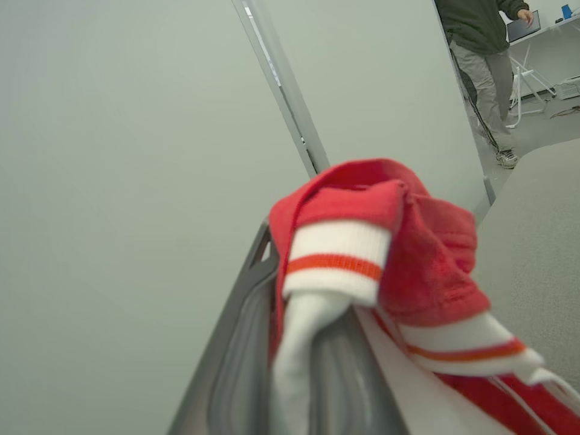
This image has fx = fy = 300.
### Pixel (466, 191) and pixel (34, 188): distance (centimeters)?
about 140.6 centimeters

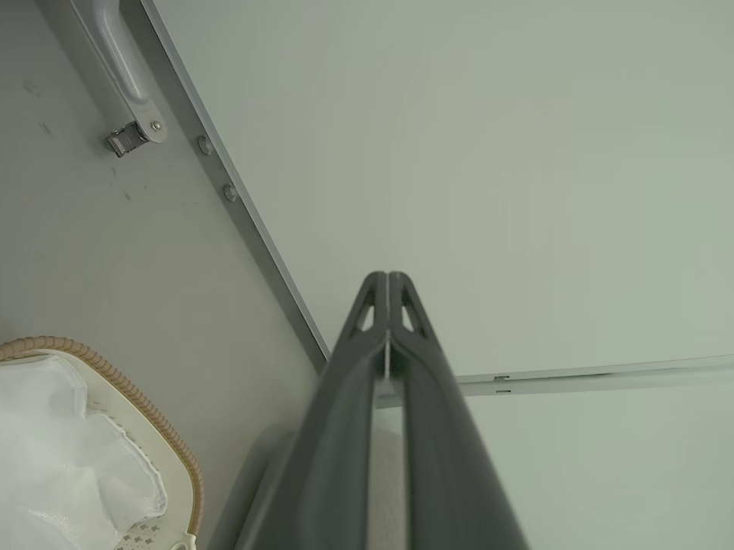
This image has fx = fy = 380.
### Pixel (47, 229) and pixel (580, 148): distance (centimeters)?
about 73.3 centimeters

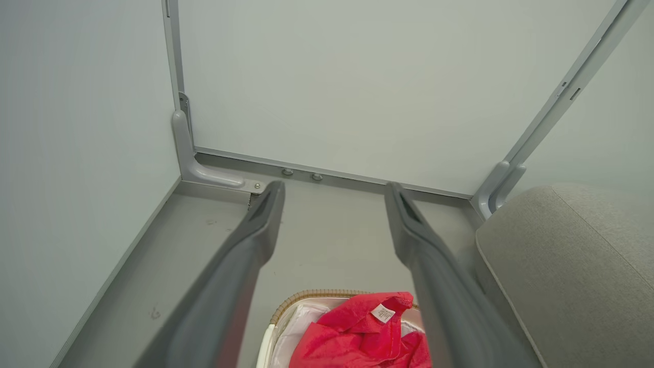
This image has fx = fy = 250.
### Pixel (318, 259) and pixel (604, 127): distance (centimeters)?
about 92.9 centimeters

